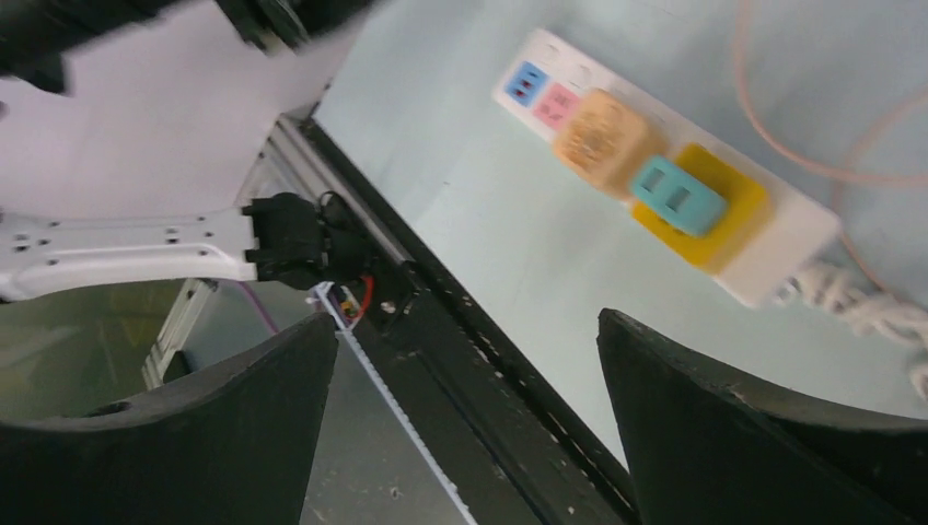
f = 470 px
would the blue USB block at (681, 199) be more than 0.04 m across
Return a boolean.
false
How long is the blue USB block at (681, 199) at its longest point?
0.05 m
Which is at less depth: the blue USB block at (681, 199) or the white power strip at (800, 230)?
the blue USB block
